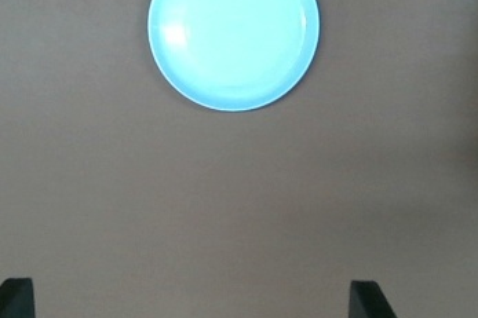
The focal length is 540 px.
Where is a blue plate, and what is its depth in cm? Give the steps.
Location: (234, 10)
Opposite edges: (149, 25), (318, 25)
Apparent size = 318 - 149 = 169 px
Actual size ~ 18.5 cm
Depth = focal length * actual size / apparent size = 540 * 18.5 / 169 = 59.1 cm
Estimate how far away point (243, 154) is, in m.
0.607
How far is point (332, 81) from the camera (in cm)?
59.9
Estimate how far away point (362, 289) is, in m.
0.143
